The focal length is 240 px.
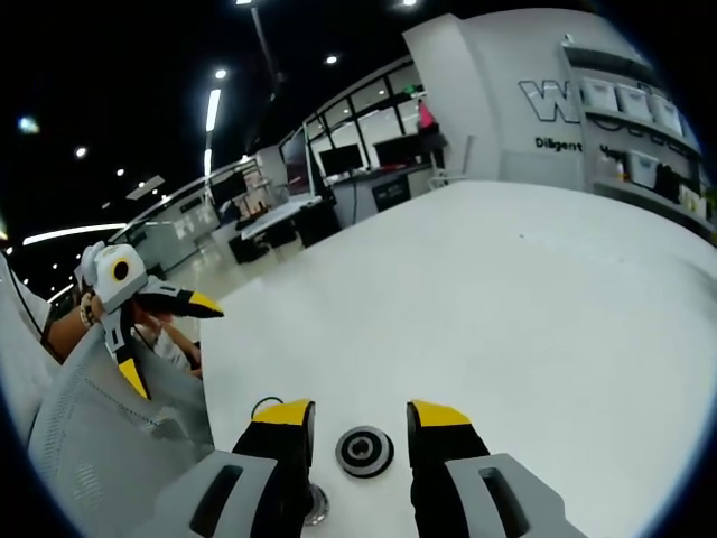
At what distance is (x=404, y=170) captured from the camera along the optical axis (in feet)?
6.732

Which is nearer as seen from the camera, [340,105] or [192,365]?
[192,365]

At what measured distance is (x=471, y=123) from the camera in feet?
5.308

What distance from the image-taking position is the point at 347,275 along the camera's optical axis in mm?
434

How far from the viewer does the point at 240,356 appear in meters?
0.306

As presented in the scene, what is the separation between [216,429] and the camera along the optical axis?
197 mm

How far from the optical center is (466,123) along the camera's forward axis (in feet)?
5.402

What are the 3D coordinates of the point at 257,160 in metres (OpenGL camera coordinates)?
(-2.363, 2.827, -4.464)

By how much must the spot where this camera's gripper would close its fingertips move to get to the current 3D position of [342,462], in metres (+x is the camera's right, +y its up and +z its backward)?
(-0.018, -0.068, -0.013)

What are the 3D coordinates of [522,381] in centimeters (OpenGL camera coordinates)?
(14.5, -8.6, -16.4)

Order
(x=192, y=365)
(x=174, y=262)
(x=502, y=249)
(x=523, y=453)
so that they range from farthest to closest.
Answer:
(x=174, y=262), (x=192, y=365), (x=502, y=249), (x=523, y=453)

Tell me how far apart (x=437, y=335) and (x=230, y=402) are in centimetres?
26.0

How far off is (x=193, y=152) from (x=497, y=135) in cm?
482.0

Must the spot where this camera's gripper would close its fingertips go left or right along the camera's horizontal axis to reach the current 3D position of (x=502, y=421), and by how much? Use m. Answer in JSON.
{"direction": "right", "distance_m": 0.109}

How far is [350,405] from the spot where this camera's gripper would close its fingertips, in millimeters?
93

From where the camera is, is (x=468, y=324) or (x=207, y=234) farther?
(x=207, y=234)

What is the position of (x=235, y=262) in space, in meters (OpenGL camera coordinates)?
(-1.980, 0.358, -3.360)

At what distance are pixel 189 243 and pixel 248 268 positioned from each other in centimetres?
252.8

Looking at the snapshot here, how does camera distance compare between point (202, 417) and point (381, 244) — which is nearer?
point (202, 417)

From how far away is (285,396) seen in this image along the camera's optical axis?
0.229 metres

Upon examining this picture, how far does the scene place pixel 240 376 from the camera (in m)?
0.271

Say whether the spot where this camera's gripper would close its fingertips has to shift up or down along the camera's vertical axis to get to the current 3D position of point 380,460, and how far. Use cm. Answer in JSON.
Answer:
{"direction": "down", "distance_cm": 6.1}

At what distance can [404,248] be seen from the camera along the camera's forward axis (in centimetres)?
46.9

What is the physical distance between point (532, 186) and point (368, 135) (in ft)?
11.806

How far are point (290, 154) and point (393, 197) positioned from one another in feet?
5.093

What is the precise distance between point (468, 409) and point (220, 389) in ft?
0.967

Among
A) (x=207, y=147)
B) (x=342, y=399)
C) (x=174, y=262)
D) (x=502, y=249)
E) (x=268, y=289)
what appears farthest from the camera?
(x=174, y=262)
